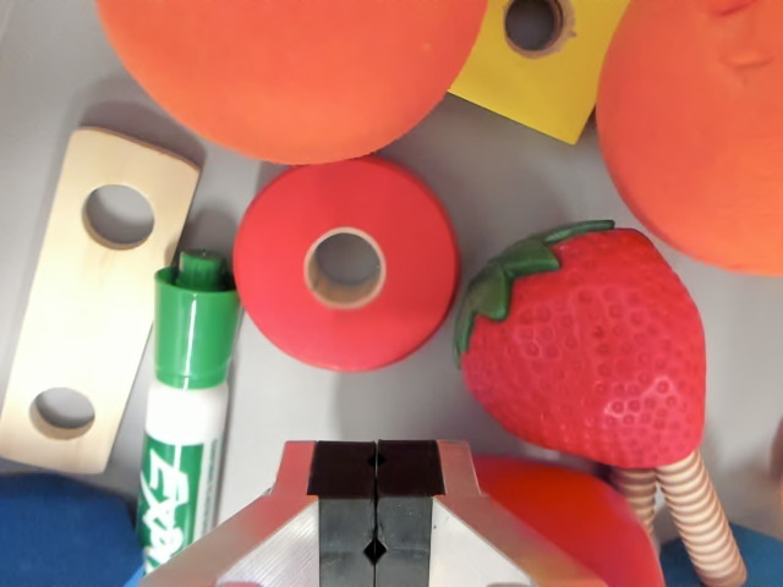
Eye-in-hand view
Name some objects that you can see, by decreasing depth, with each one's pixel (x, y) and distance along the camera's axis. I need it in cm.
- blue object: [56, 531]; 14.0 cm
- wooden threaded bolt: [639, 487]; 13.9 cm
- yellow wooden block: [89, 310]; 13.8 cm
- wooden threaded bolt: [691, 499]; 13.5 cm
- yellow wooden block: [552, 89]; 12.1 cm
- orange toy fruit: [580, 514]; 11.3 cm
- plastic strawberry: [580, 338]; 10.7 cm
- orange toy fruit: [690, 107]; 9.0 cm
- orange toy fruit: [278, 81]; 7.9 cm

